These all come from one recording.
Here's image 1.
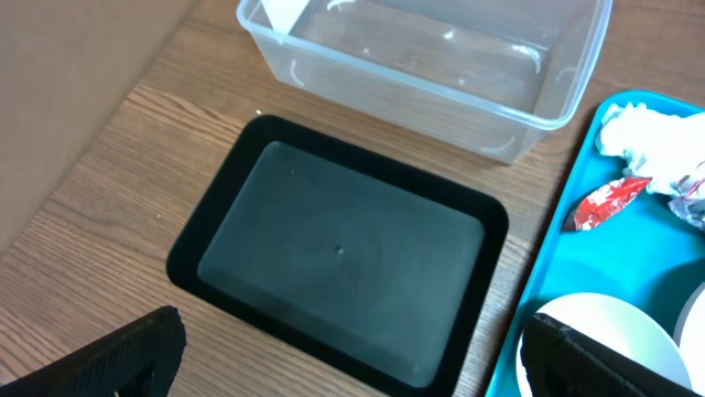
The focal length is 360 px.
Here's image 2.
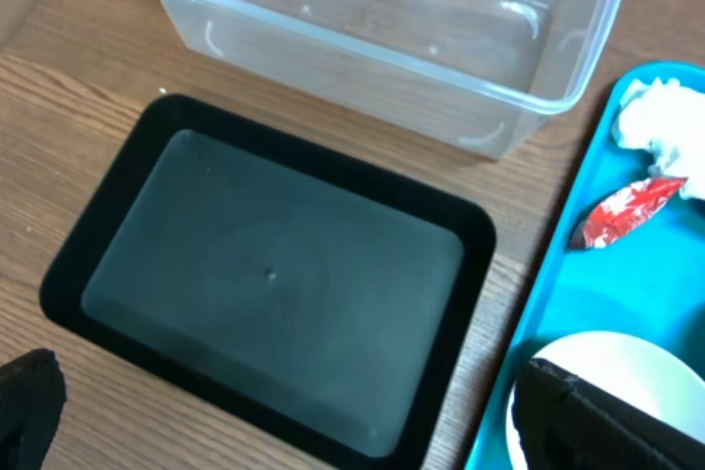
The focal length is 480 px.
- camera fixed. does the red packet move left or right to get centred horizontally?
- left
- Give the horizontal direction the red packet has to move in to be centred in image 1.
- left
